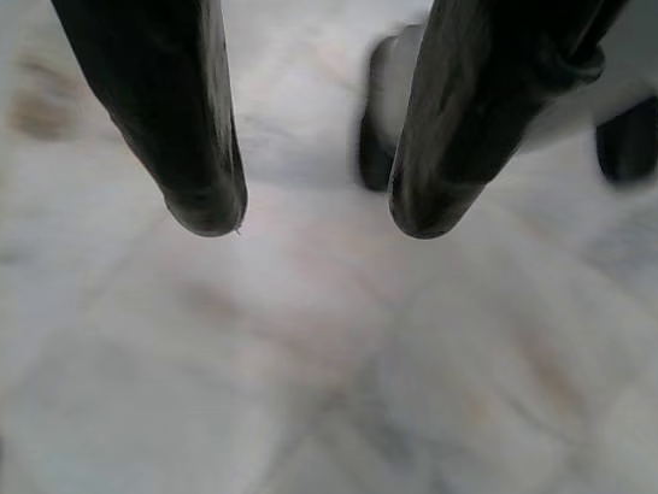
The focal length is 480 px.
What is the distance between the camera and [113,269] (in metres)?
0.607

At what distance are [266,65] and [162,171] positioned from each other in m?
0.588

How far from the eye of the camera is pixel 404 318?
600mm

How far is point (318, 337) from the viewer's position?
0.599 m

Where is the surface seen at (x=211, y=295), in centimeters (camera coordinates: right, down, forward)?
(-14.9, 6.1, 60.2)

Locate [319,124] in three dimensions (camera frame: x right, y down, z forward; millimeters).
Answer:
(-12, -155, 611)

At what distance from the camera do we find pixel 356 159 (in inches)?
23.97

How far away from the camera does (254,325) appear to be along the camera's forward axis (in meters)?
0.600

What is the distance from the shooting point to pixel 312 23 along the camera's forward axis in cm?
61.5

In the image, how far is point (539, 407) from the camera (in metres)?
0.597

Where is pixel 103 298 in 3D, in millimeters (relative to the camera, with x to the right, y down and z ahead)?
(-292, 66, 606)

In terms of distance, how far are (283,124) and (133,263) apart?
0.858 feet

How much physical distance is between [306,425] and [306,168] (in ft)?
1.057

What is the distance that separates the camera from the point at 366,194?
0.608m

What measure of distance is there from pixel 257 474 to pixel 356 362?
0.187m

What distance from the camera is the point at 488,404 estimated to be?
59.5 cm

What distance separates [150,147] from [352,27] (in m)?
0.611

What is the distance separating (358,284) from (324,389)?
13.7 centimetres
